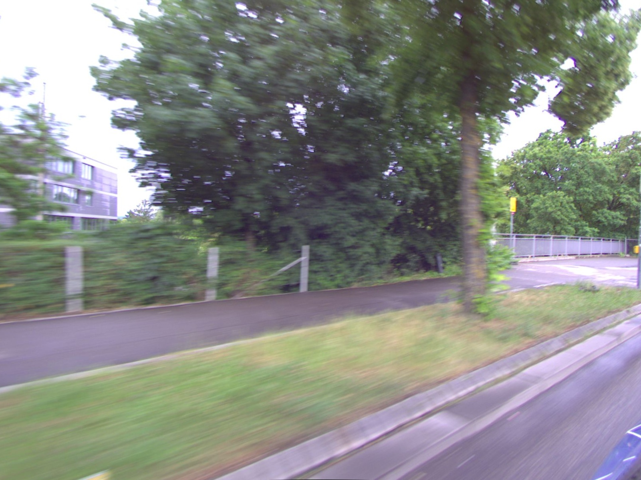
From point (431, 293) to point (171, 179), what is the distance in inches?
284

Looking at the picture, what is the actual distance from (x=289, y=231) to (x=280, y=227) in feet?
2.86

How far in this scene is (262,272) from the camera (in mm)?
9176

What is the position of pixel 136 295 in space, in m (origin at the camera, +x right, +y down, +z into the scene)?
(-3.45, 1.01, 7.47)

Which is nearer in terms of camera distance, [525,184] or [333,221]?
[333,221]

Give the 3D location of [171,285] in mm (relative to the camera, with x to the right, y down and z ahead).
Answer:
(-3064, 900, 8199)

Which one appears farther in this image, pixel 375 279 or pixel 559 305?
pixel 375 279

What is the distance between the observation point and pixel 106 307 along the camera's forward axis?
7.24 m

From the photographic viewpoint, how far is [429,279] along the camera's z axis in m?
12.3

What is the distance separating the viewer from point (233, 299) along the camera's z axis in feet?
26.9

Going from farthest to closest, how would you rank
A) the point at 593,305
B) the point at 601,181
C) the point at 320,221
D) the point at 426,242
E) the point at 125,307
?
the point at 601,181 > the point at 426,242 > the point at 320,221 > the point at 593,305 > the point at 125,307

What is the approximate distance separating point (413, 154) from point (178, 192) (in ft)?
22.0

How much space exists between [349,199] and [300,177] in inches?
56.4

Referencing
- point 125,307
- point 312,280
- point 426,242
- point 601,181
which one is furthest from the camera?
point 601,181

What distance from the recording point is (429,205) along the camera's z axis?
1394cm

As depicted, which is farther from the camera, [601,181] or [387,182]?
[601,181]

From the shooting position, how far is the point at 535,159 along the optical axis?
34180 millimetres

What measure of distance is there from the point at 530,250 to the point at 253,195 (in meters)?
16.4

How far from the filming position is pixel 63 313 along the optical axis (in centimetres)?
663

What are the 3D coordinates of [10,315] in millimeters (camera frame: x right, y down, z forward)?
(-4889, 1152, 6289)

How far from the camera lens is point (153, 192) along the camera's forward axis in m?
10.5

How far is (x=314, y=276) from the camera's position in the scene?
10.6 m

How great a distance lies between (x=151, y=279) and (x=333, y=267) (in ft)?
14.8
